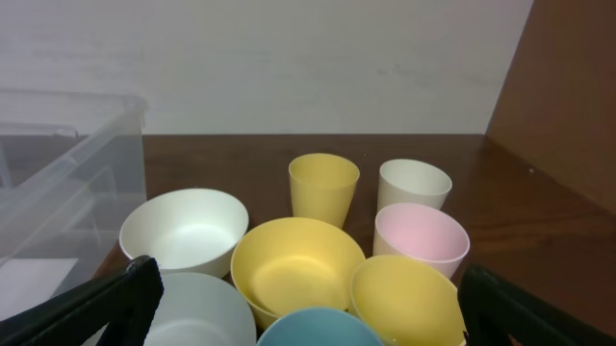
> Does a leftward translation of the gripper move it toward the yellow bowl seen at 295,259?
Yes.
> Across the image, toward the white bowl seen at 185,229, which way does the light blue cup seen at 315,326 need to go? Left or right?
Left.
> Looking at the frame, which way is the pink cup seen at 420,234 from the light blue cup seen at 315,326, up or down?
Up.
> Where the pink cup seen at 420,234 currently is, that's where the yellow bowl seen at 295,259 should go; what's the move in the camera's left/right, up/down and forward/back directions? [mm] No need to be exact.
123 millimeters to the right, then 32 millimeters up, then 27 millimeters back.
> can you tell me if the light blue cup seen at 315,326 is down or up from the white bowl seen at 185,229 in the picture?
Down.
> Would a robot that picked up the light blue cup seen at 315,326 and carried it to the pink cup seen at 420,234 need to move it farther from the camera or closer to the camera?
Farther.
